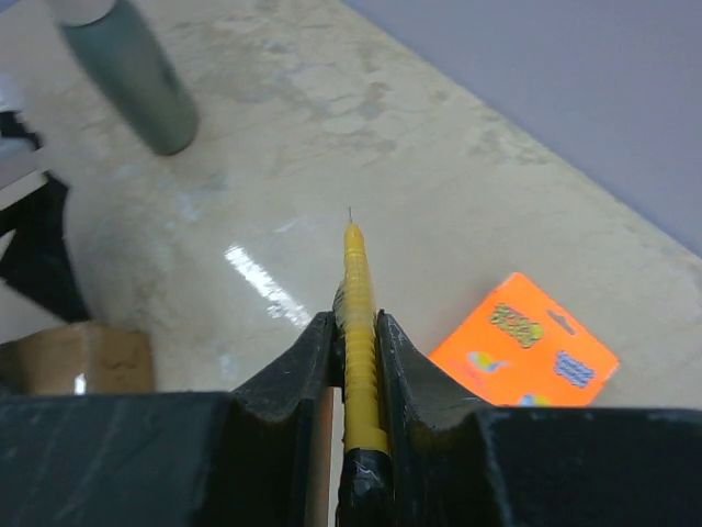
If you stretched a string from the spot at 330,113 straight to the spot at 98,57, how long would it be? 20.4 cm
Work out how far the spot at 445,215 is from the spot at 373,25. 23.7 cm
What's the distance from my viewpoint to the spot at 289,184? 41.3 cm
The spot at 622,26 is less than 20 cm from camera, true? no
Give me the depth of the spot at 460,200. 40.5 cm
